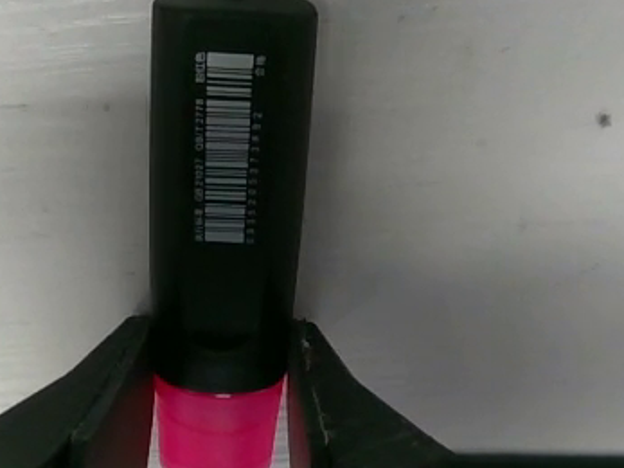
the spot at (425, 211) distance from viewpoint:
135 millimeters
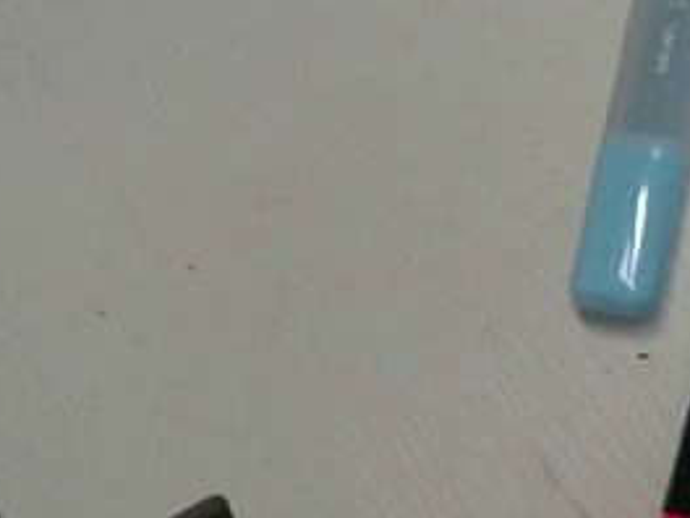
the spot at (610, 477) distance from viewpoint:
260 millimeters
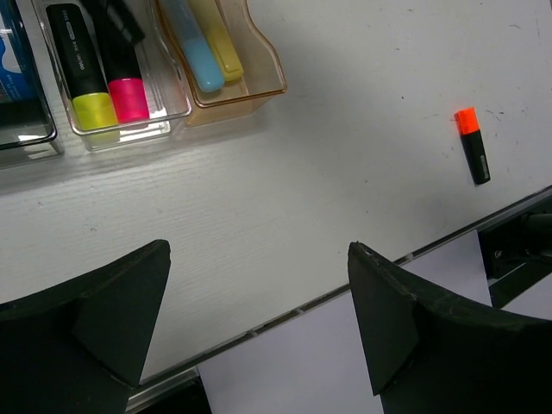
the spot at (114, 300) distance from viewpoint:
99 millimeters
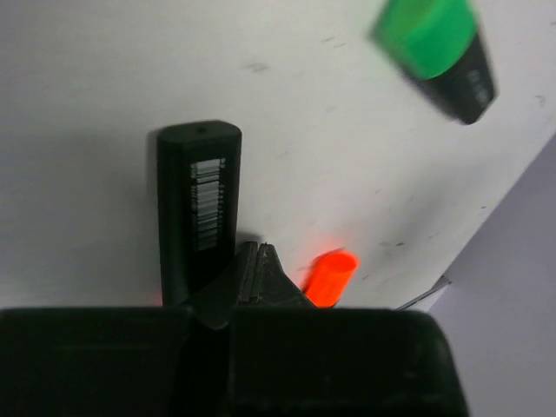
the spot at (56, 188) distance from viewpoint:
84 millimeters
